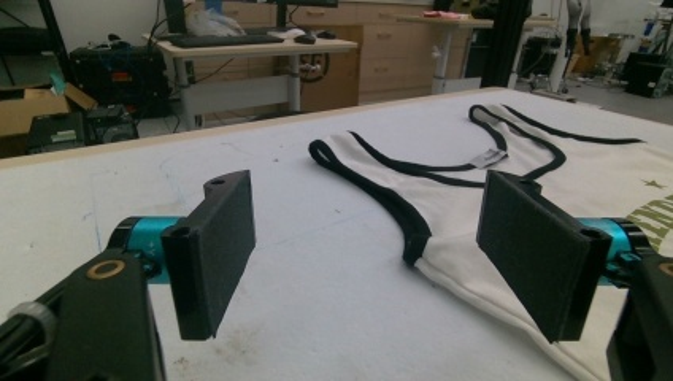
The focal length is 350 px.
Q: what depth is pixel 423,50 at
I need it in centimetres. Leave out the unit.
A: 255
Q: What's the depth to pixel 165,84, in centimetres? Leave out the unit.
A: 219
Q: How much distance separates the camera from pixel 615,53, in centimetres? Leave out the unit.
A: 350
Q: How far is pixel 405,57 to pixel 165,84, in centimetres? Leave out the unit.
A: 165
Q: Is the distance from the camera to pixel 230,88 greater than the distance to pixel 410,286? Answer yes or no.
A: Yes
